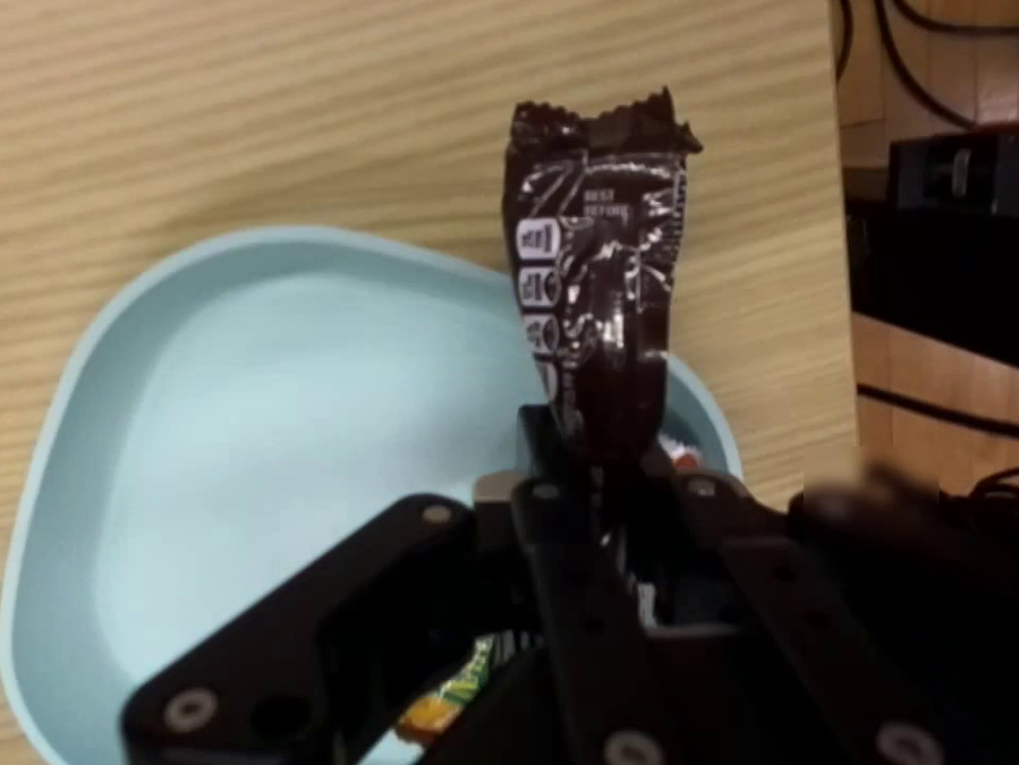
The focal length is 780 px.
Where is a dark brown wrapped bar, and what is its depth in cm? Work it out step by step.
Position in the image: (603, 288)
Edges: (512, 275), (671, 297)
Size in the image = sqrt((671 - 512)^2 + (297 - 275)^2) = 161 px
Physical size ≈ 2.9 cm
Depth = focal length * physical size / size in the image = 780 * 2.9 / 161 = 14.0 cm
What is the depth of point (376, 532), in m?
0.116
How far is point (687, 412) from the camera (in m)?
0.219
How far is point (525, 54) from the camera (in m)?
0.201
